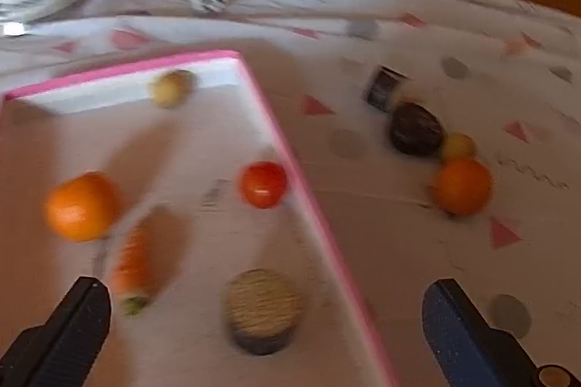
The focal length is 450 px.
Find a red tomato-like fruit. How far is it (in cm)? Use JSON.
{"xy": [264, 184], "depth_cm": 25.7}
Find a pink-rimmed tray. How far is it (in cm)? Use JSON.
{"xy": [329, 249], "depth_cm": 22.1}
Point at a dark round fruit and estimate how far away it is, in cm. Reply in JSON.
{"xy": [415, 127], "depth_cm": 31.4}
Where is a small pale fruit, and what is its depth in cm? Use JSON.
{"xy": [172, 88], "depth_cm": 31.9}
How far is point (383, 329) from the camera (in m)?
0.223
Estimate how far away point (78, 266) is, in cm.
23.4
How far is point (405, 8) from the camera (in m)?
0.469
